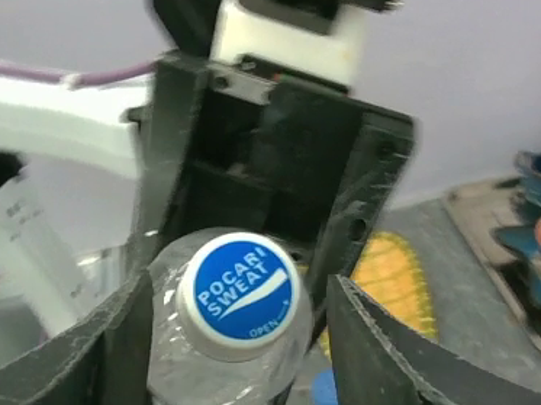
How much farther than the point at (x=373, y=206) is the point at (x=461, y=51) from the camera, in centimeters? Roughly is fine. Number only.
63

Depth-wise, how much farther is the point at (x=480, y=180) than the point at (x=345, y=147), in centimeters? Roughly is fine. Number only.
71

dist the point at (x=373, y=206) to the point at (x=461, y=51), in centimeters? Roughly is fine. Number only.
71

